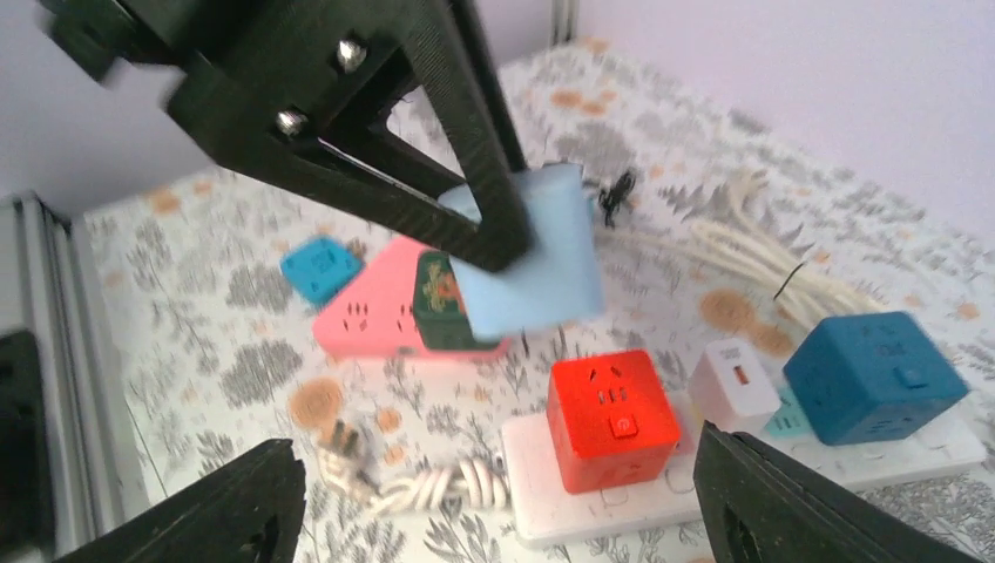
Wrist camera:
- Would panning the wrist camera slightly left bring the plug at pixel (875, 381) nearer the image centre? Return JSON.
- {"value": "no"}
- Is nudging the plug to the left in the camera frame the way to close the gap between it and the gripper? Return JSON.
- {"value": "yes"}
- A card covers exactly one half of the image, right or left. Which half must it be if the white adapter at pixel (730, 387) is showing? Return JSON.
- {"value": "left"}
